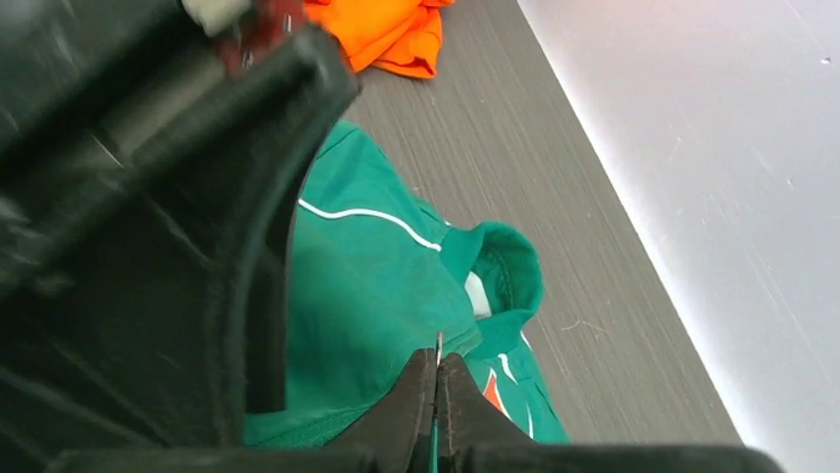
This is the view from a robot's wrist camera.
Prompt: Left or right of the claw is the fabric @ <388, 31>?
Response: left

